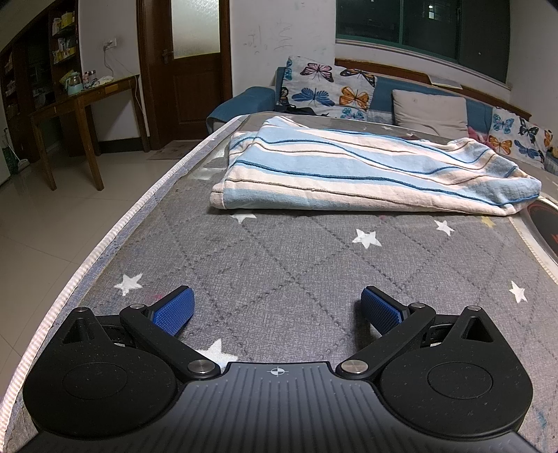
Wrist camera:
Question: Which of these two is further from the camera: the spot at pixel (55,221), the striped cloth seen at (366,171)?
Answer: Checking the spot at pixel (55,221) against the striped cloth seen at (366,171), the farther from the camera turns out to be the spot at pixel (55,221).

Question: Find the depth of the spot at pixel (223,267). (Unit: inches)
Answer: The spot at pixel (223,267) appears at a camera distance of 7.0 in.

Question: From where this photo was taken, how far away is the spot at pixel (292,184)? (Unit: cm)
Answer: The spot at pixel (292,184) sits 22.1 cm from the camera.

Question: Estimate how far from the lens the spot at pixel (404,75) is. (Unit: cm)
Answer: Along the camera's viewing axis, the spot at pixel (404,75) is 159.4 cm out.

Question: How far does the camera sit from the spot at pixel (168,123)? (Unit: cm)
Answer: Along the camera's viewing axis, the spot at pixel (168,123) is 220.4 cm out.

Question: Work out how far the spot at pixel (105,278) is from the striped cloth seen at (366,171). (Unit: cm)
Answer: The distance from the spot at pixel (105,278) to the striped cloth seen at (366,171) is 25.0 cm.

